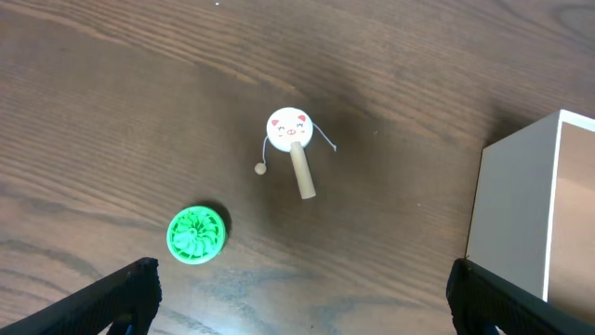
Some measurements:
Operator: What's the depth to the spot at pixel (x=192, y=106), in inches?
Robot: The camera is 13.2 inches from the spot at pixel (x=192, y=106).
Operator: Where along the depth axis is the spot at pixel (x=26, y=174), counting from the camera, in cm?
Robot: Somewhere near 29.9 centimeters.
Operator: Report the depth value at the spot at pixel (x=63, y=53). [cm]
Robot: Looks like 34.0 centimeters.
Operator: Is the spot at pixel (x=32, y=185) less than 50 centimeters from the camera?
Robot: yes
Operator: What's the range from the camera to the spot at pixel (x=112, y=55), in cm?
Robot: Around 34.4 centimeters.
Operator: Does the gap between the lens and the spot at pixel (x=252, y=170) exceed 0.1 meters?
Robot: yes
